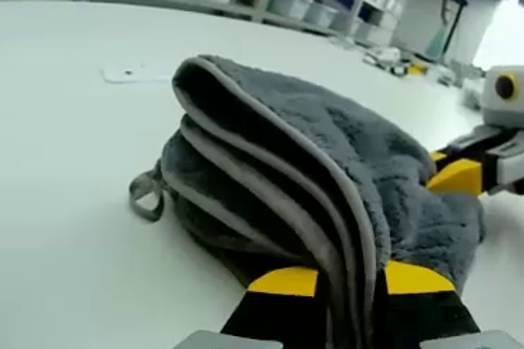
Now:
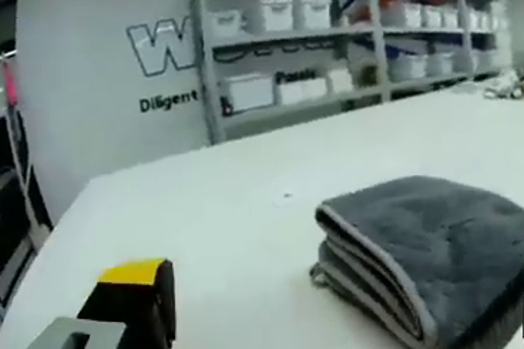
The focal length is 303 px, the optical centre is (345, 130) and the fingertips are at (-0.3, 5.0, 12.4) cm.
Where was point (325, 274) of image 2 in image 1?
[165, 192]
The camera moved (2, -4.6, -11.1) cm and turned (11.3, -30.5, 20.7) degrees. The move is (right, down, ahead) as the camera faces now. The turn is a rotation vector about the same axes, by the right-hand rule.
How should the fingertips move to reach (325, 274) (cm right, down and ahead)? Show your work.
Match in image 1: (165, 192)
Lens distortion: too large to triangulate
Depth ≈ 26.1 cm
Right of the camera ≈ -1.9 cm
Down from the camera ≈ 13.5 cm
From the fingertips = (right, down, depth) − fingertips = (-1.9, 13.5, 26.1) − (-0.3, 5.0, 12.4) = (-1.6, 8.5, 13.7) cm
Between the fingers? no
